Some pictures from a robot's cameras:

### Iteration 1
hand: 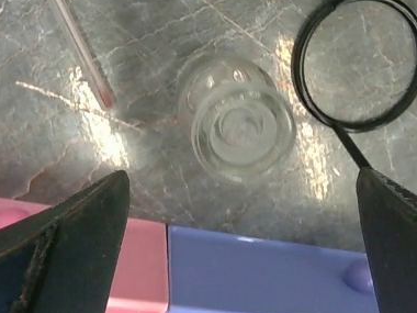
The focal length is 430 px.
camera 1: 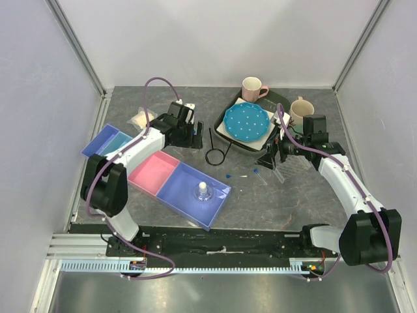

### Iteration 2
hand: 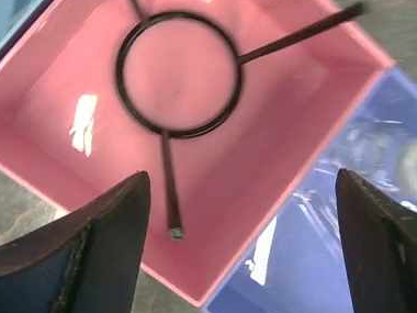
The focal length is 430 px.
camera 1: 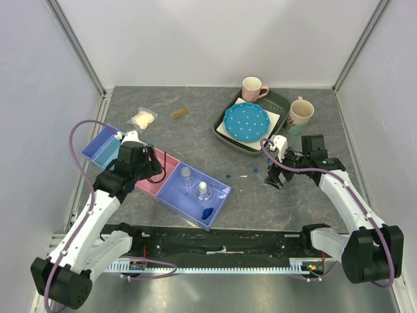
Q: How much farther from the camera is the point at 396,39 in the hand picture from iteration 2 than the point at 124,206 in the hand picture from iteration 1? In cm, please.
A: 15.0 centimetres.
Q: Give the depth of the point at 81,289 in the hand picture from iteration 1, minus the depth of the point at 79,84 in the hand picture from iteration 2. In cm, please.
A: -16.0 centimetres.
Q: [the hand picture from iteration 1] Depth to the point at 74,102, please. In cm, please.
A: 23.3 centimetres.
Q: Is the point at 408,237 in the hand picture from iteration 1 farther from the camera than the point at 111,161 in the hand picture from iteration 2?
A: No.
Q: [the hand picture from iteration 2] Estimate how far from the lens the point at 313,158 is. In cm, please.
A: 22.7 centimetres.
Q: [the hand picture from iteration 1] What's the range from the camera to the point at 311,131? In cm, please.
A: 25.1 centimetres.
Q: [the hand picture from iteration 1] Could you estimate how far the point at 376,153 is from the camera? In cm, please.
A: 26.0 centimetres.
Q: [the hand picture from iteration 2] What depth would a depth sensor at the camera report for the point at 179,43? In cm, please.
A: 27.7 centimetres.
